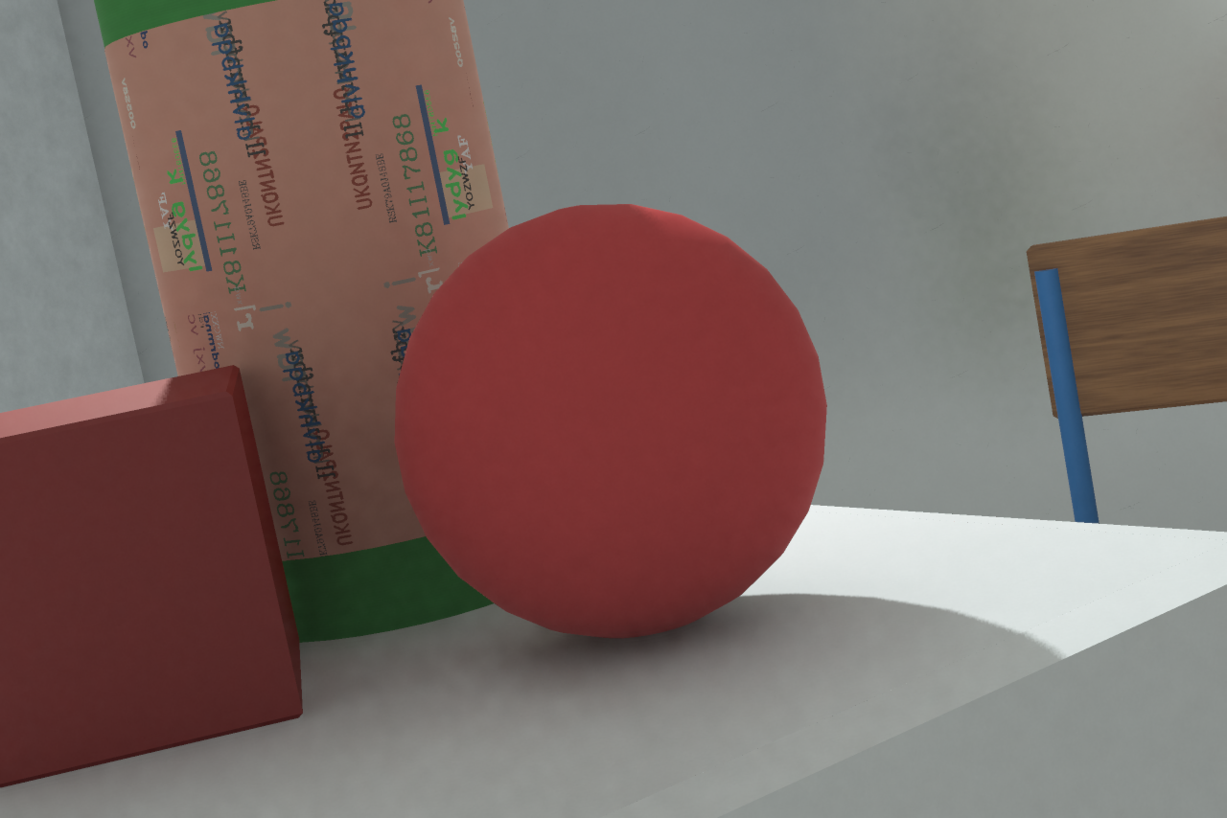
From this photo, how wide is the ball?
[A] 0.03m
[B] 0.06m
[B] 0.06m
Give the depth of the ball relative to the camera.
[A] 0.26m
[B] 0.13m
[A] 0.26m
